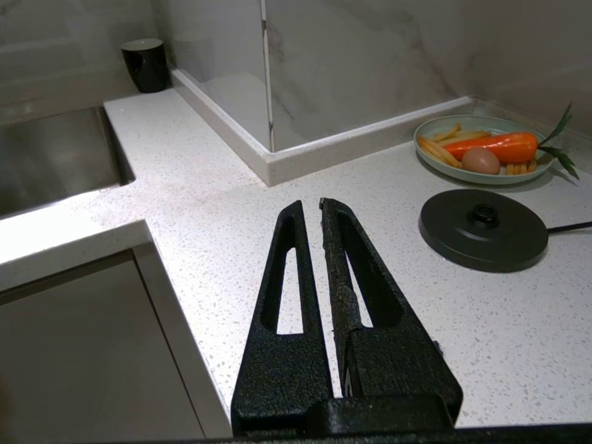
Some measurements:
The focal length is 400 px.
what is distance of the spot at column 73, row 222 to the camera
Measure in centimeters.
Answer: 50.9 cm
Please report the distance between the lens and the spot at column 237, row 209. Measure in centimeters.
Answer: 52.0 cm
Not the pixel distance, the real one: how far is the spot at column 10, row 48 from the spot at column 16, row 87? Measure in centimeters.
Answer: 7.8 cm
